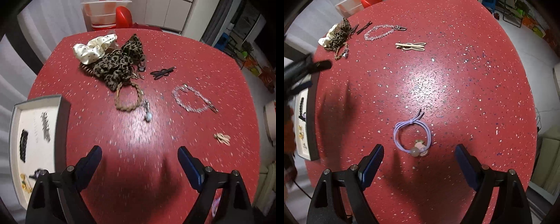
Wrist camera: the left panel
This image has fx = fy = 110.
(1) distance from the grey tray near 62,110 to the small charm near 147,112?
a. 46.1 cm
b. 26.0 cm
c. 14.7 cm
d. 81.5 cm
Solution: c
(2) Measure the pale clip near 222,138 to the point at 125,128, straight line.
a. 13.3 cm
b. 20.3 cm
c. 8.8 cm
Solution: b
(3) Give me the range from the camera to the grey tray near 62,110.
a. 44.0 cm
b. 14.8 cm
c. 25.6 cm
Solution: b
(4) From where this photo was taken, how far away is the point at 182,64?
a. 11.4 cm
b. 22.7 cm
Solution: b
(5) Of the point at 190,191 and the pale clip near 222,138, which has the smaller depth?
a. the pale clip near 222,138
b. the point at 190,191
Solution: b
